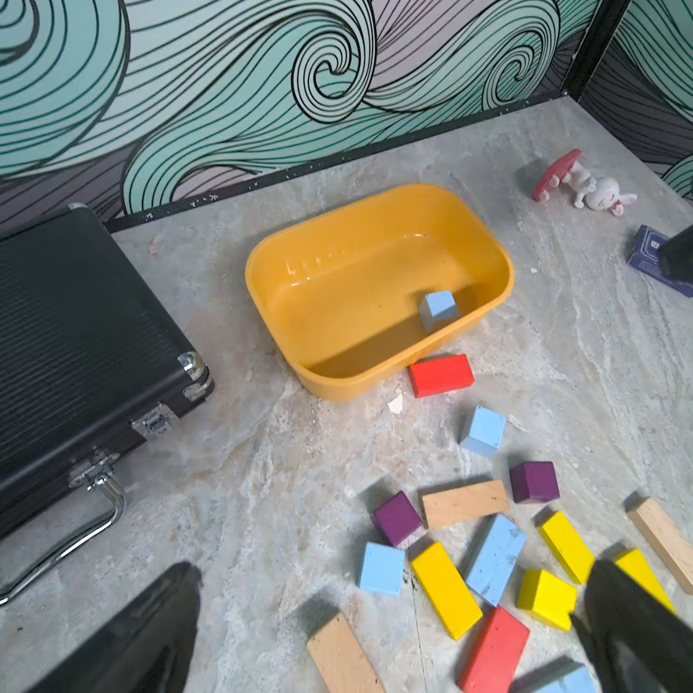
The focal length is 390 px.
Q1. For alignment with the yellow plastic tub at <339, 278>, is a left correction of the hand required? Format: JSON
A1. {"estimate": true}

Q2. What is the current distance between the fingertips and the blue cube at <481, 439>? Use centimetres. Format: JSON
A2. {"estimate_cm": 26.3}

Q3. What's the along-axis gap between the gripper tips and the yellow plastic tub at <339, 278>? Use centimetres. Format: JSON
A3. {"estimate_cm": 35.9}

